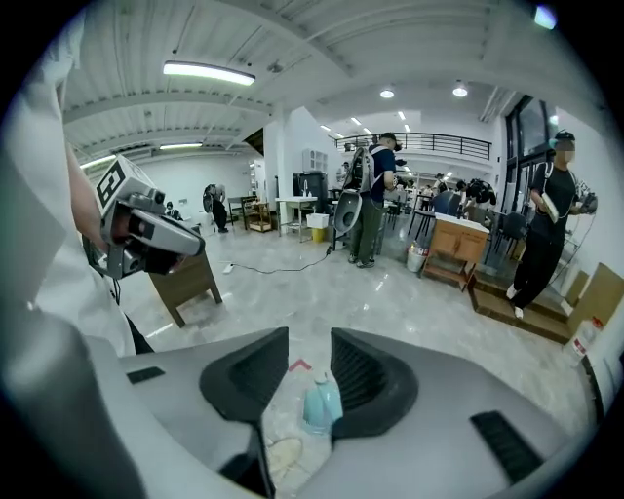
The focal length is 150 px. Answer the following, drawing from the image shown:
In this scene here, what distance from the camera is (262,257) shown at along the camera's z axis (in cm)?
211.6

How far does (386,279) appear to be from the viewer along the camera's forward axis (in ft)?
5.199

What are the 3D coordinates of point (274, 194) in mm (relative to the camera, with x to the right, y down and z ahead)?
(-931, -1547, 3507)

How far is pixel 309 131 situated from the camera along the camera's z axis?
363.8 centimetres

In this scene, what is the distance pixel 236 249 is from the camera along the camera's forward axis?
95.97 inches

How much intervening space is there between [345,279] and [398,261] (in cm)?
96.0

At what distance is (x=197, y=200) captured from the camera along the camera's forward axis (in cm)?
398.8

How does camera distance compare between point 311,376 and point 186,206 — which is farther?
point 186,206

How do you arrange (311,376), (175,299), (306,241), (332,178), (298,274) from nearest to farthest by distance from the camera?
(311,376), (175,299), (298,274), (306,241), (332,178)

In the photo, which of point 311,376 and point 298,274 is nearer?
point 311,376

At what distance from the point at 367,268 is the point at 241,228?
3321mm

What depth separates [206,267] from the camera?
1069mm

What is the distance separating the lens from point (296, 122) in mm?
3201

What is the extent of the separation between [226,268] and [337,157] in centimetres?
545.9

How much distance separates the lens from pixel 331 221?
263.7 cm

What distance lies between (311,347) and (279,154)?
3.208 meters

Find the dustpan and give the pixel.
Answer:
(321,403)

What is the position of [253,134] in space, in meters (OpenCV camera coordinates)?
(-1.609, -3.419, 3.297)
